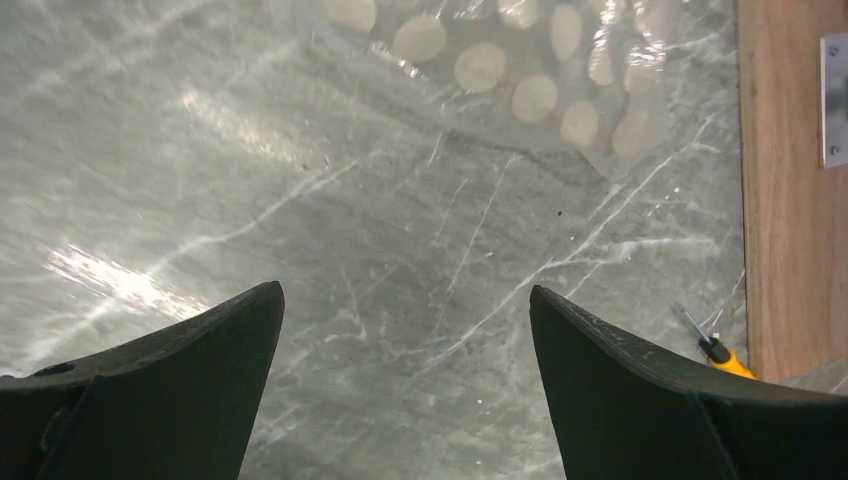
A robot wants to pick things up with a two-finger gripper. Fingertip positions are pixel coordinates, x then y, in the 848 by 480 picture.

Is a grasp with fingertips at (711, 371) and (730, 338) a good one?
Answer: Yes

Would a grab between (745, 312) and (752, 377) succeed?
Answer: No

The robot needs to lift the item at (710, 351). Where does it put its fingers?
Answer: [[704, 371], [724, 331]]

